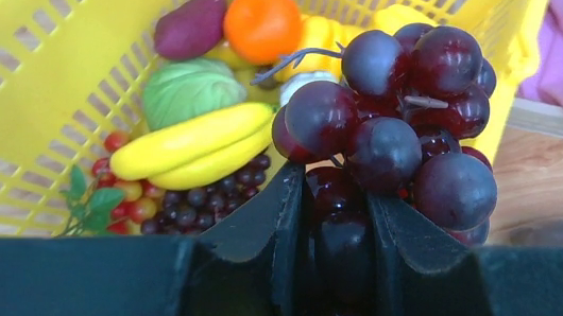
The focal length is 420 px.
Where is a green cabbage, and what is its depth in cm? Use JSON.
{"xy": [189, 89], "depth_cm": 39.0}
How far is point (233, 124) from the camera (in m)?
0.376
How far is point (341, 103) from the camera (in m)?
0.112
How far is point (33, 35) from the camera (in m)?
0.282
